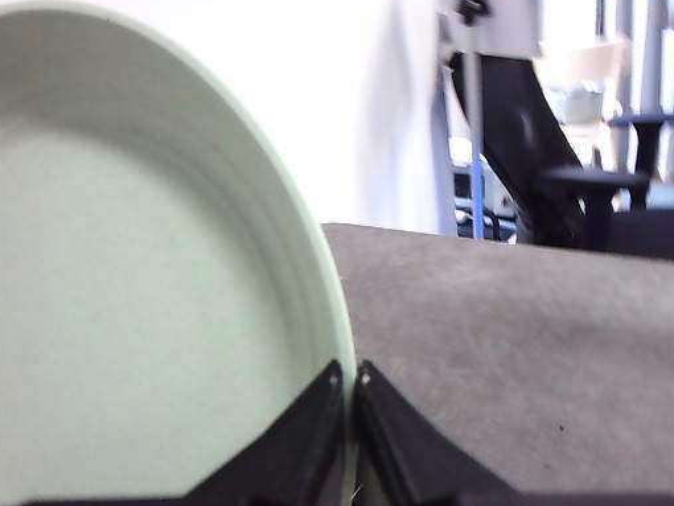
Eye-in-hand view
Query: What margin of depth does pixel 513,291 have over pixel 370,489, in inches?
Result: 27.0 inches
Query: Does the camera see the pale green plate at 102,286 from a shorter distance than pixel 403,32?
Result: yes
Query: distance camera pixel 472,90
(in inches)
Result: 48.6 inches
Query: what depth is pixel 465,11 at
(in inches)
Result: 46.8 inches
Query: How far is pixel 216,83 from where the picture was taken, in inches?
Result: 5.9 inches
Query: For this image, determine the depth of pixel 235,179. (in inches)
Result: 6.3 inches
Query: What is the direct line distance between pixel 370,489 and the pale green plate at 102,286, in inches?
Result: 4.2 inches
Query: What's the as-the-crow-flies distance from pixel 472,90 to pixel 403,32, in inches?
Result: 9.3 inches
